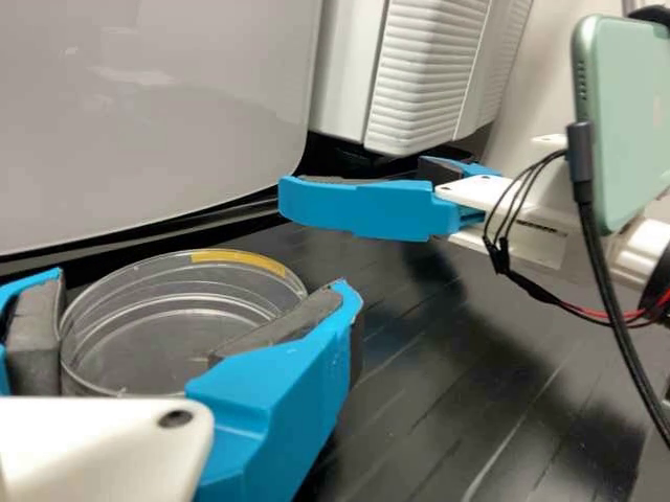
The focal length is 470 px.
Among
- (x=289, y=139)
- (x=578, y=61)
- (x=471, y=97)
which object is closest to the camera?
(x=578, y=61)

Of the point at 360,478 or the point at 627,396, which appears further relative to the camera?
the point at 627,396

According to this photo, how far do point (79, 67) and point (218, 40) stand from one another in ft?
0.31

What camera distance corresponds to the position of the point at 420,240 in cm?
29.1

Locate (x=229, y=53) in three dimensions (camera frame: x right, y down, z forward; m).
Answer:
(-0.069, -0.134, 0.324)

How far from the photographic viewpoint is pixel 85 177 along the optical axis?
28.0 cm

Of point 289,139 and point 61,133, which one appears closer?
point 61,133

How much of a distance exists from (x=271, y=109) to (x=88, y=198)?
156mm

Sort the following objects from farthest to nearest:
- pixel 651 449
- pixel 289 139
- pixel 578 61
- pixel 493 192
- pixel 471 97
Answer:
pixel 471 97 > pixel 289 139 > pixel 493 192 > pixel 651 449 > pixel 578 61

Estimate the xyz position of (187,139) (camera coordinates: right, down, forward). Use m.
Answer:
(-0.099, -0.076, 0.326)

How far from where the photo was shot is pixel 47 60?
0.24m

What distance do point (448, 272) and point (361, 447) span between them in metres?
0.18

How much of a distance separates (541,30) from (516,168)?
194 mm

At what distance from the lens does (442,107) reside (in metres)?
0.47

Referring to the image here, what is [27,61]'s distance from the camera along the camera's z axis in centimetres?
23.3

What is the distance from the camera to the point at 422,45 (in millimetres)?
390

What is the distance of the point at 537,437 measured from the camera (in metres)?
0.21

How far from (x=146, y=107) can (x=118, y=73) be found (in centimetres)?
2.5

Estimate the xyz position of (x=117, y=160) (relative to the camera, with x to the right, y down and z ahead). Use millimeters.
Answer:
(-132, -55, 292)

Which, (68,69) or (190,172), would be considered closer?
(68,69)

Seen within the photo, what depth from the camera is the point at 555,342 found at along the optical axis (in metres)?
0.28

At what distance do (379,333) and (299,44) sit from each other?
0.784 ft

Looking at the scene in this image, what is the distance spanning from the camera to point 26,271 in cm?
28.5
